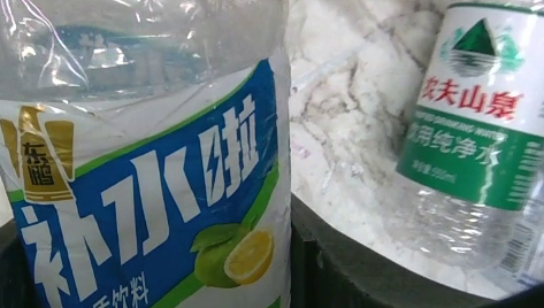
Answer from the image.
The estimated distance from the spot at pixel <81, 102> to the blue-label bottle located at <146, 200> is 2 centimetres.
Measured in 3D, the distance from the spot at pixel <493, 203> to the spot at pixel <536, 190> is 4 centimetres.
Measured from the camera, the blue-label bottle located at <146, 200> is 9 centimetres away.
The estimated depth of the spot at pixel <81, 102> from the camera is 8 centimetres.
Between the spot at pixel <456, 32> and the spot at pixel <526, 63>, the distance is 3 centimetres.
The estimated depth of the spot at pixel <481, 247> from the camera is 27 centimetres.
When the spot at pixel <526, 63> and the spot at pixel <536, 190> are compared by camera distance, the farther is the spot at pixel <536, 190>.
